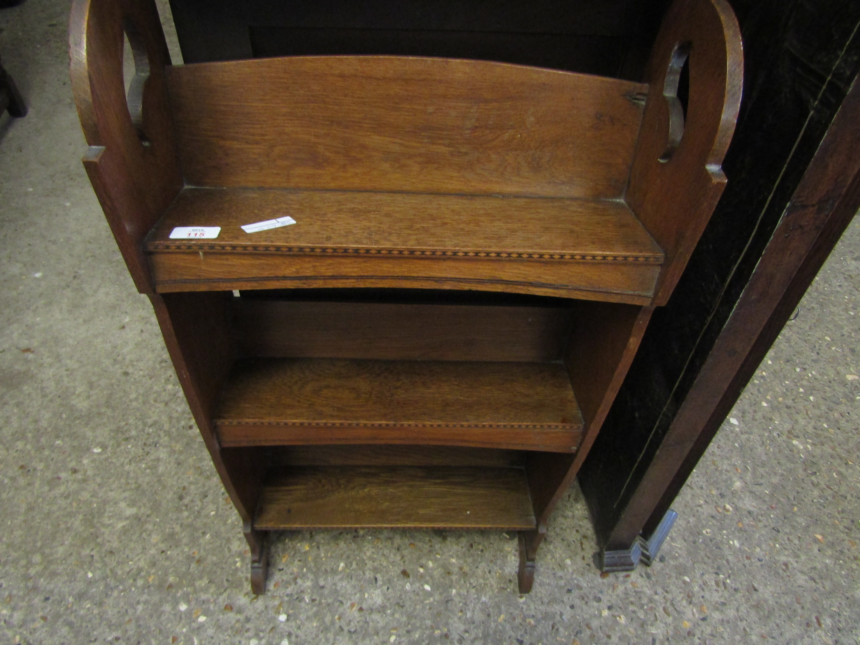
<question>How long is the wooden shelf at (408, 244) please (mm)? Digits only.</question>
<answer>474</answer>
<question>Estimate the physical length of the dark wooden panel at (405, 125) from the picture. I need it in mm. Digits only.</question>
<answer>471</answer>
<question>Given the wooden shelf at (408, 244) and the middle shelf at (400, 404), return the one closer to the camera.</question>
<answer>wooden shelf</answer>
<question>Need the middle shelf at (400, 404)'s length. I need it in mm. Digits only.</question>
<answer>424</answer>
